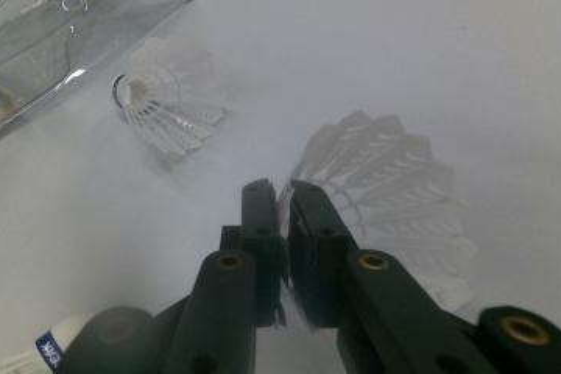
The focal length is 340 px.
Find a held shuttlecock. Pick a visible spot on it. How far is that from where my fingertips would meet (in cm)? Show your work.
Where the fingertips would meet: at (277, 206), depth ≈ 11.2 cm
Held shuttlecock: at (381, 183), depth ≈ 15.9 cm
Ahead = object depth − fingertip depth = 15.9 − 11.2 = 4.7 cm
Right of the fingertips ≈ 5.2 cm
Down from the fingertips ≈ -0.8 cm
Total distance = √(ahead² + right² + down²) = √(4.7² + 5.2² + (-0.8)²) = 7.1 cm
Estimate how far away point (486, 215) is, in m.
0.143
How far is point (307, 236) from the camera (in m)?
0.081
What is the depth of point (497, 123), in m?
0.166
